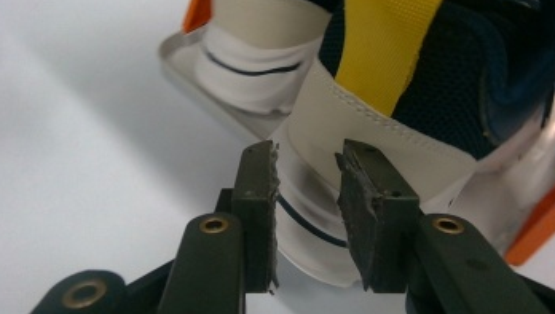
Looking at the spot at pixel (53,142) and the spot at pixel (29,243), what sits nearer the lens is the spot at pixel (29,243).
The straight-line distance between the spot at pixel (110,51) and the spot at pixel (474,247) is 262 mm.
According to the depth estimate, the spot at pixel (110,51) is 251 mm from the camera.
